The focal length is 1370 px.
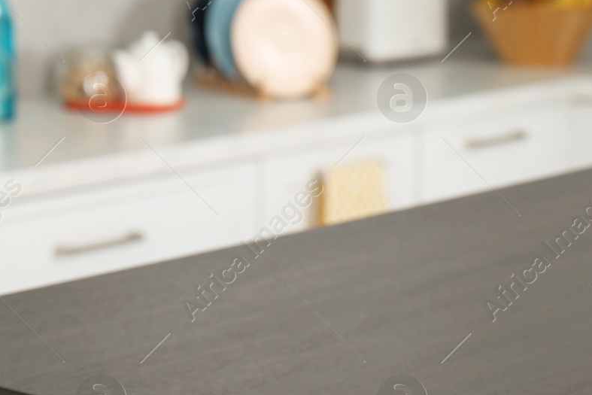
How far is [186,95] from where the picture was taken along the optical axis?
9.22 feet

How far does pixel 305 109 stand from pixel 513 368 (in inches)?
72.3

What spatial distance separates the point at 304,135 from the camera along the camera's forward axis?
245cm

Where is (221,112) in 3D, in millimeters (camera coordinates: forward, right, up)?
(2593, -141, 160)

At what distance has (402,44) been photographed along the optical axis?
127 inches

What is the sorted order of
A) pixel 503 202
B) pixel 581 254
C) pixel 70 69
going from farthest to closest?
1. pixel 70 69
2. pixel 503 202
3. pixel 581 254

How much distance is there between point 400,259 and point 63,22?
186 centimetres

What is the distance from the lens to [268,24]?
9.13 feet

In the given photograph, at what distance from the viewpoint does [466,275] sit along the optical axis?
3.47 feet

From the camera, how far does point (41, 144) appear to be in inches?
87.8

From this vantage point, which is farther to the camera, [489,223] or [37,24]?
[37,24]

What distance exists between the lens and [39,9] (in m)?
2.78

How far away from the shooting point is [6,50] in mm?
2438

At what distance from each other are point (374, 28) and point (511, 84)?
0.37m

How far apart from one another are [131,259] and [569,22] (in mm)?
1490

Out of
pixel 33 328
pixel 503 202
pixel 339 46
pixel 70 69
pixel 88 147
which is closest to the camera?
pixel 33 328

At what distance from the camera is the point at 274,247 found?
113 cm

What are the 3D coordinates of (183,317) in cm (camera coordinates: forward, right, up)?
(93, -8, -8)

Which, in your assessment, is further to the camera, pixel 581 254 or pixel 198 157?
pixel 198 157

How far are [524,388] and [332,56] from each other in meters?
2.08

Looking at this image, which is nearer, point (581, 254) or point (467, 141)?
point (581, 254)

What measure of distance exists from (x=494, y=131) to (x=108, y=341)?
2.11m

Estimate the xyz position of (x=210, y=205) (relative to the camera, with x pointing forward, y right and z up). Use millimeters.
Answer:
(2299, -143, -13)
